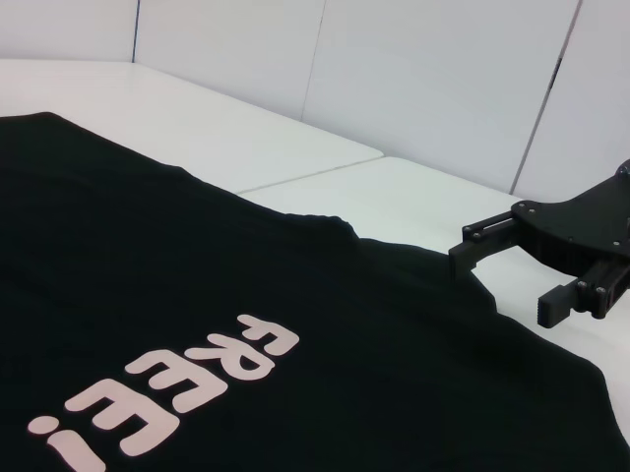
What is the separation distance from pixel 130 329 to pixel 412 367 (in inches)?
7.13

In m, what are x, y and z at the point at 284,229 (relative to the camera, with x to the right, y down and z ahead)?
(-0.021, -0.009, 0.548)

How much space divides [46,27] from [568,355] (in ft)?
3.00

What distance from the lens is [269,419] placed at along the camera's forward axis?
319 mm

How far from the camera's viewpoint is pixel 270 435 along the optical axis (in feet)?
1.01

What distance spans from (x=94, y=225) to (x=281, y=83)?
23.57 inches

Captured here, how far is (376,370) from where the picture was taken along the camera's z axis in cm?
38.1

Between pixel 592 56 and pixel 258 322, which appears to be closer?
pixel 258 322

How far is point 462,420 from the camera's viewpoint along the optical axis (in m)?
0.35

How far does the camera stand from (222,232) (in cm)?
52.0

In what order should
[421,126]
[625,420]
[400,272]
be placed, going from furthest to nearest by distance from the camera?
[421,126], [400,272], [625,420]

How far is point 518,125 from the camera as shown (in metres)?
0.86

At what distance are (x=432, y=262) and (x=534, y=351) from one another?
134 mm

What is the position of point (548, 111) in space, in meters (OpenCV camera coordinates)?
(0.332, -0.177, 0.834)

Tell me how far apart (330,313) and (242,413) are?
131mm

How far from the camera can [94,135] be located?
2.222ft

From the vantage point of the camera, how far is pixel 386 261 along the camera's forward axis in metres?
0.53

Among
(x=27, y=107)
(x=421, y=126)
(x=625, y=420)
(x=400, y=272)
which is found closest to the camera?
(x=625, y=420)

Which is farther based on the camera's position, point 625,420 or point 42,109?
point 42,109

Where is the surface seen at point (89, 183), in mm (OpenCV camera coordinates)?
(-202, -52, 557)

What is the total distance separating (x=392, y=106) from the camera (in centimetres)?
93.6

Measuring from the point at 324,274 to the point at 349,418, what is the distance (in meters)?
0.17
